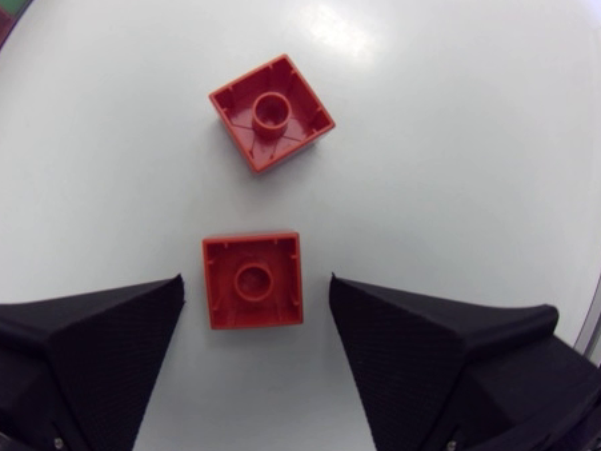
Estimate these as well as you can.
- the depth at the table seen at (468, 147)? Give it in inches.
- Its depth is about 5.2 inches.
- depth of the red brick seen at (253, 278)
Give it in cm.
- Maybe 10.3 centimeters.
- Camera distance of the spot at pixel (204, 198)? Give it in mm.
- 114 millimeters.
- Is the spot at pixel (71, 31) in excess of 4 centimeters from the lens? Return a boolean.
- true
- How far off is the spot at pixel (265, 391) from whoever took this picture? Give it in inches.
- Looks like 4.9 inches.
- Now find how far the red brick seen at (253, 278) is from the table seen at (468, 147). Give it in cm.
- approx 11.9 centimeters
